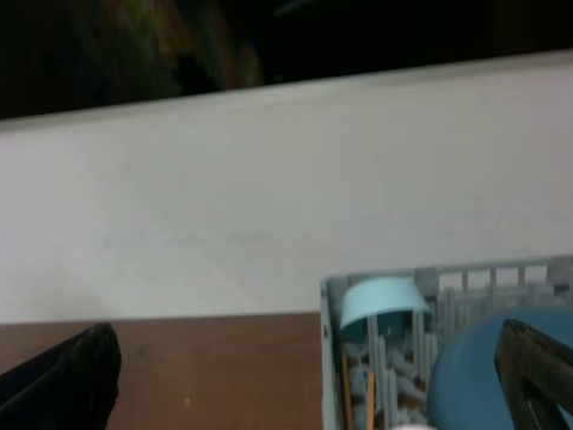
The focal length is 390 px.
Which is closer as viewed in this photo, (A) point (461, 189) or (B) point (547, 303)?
(B) point (547, 303)

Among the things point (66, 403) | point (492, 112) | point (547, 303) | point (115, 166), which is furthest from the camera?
point (115, 166)

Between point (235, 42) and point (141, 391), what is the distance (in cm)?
52.8

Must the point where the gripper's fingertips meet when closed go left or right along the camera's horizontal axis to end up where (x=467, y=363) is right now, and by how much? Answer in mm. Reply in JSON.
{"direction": "right", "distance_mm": 148}

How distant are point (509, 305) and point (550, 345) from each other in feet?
1.65

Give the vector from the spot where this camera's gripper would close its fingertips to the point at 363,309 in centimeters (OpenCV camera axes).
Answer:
(8.7, 7.6, 35.5)

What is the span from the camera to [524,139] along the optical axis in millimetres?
550

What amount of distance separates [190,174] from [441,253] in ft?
1.39

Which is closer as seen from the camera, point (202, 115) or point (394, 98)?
point (394, 98)

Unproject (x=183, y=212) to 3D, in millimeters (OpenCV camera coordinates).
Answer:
(-173, -5, 656)

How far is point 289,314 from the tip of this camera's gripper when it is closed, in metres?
0.58

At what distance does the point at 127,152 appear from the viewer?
2.120 ft

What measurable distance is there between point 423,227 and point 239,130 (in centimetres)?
32.6

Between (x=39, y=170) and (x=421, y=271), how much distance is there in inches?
25.59

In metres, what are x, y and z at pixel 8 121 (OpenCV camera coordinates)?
(-0.489, -0.165, 0.691)

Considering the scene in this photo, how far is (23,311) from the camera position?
75.2cm

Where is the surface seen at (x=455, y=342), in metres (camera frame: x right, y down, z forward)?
(0.153, 0.115, 0.346)

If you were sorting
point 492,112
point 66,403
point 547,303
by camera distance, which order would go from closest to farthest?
point 66,403
point 547,303
point 492,112

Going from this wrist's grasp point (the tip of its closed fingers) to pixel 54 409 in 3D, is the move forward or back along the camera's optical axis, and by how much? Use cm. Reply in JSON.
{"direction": "back", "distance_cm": 2.2}

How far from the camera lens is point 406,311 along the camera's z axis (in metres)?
0.47

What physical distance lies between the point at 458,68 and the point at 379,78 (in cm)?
11.4

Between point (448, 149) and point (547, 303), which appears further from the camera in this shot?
point (448, 149)

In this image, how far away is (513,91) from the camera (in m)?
0.54

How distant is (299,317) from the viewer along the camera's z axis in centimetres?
65.3

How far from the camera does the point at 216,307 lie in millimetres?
689

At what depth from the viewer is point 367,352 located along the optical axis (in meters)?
0.49

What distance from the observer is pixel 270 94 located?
1.953 feet
